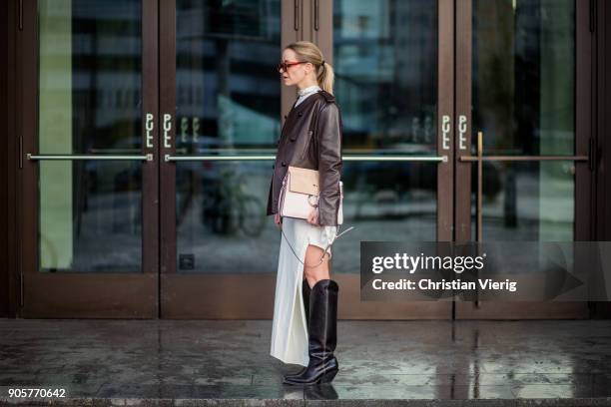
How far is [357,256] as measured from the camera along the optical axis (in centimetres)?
897

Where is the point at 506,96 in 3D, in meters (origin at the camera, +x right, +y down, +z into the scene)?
(1.59, -0.85, 8.30)

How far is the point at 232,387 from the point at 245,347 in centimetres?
118

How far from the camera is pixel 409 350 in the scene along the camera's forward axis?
702 centimetres

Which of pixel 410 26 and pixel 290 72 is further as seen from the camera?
pixel 410 26

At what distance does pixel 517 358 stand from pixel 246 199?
139 inches

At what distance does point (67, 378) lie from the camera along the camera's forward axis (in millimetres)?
6121

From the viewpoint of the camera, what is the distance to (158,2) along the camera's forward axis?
316 inches

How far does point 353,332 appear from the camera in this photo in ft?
25.1

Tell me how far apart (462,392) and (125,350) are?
2.33m

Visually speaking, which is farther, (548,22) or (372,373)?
(548,22)

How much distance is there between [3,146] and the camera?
8.09m

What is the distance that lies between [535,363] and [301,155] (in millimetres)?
2097

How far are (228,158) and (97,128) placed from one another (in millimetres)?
1113

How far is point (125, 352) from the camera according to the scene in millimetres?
6859

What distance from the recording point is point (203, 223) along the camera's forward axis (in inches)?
356

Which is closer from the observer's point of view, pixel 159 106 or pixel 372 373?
pixel 372 373

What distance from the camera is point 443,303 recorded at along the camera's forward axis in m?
8.08

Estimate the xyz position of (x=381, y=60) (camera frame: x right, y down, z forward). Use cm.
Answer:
(67, -125, 916)

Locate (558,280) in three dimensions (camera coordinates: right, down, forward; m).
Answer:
(1.96, 0.60, 8.16)

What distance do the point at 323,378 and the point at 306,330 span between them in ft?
0.94
